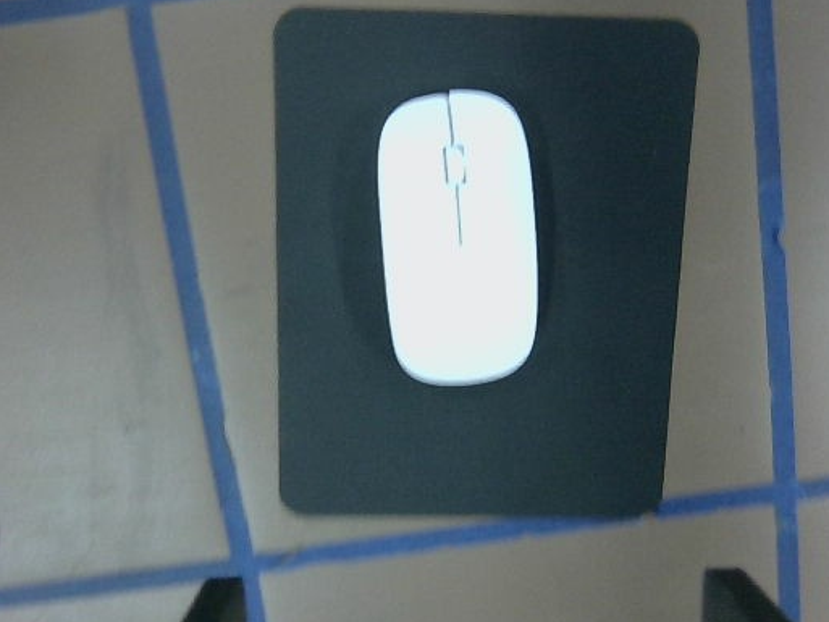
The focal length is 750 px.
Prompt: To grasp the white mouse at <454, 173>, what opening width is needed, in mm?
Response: I'd put it at 62 millimetres.

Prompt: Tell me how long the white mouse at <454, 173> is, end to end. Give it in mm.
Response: Probably 117 millimetres.

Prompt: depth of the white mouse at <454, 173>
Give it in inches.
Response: About 11.6 inches from the camera.

